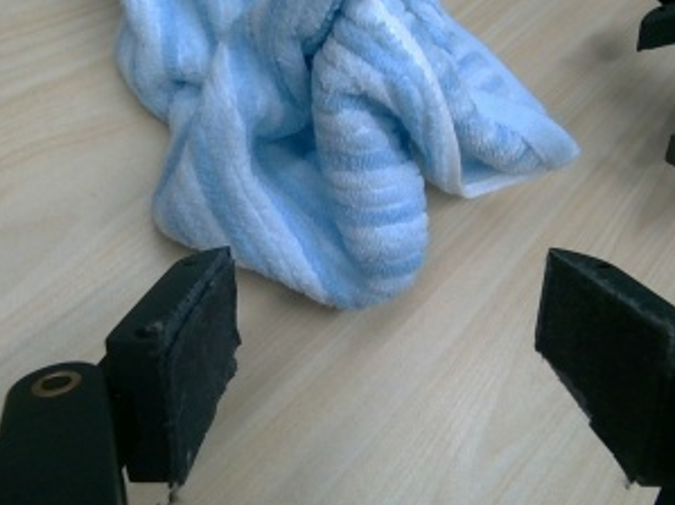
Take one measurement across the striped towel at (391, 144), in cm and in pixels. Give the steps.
True span ≈ 15.7 cm
Endpoints: (170, 144), (574, 144)
Span in the image = 574 - 170 = 404 px
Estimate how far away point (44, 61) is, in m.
0.191
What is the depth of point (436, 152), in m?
0.166
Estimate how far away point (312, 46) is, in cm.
15.4
